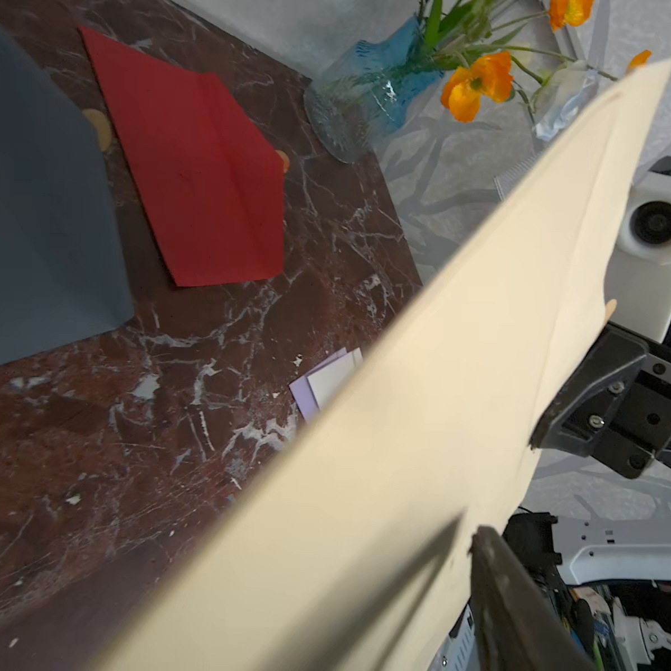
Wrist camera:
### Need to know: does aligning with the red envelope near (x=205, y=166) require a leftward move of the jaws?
Yes

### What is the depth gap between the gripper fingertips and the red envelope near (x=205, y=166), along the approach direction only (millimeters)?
In the gripper's forward direction, the gap from the tips to the red envelope near (x=205, y=166) measures 354 mm.

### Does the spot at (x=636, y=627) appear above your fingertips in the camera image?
No.

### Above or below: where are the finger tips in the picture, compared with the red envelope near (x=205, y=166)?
The finger tips appear below the red envelope near (x=205, y=166) in the picture.

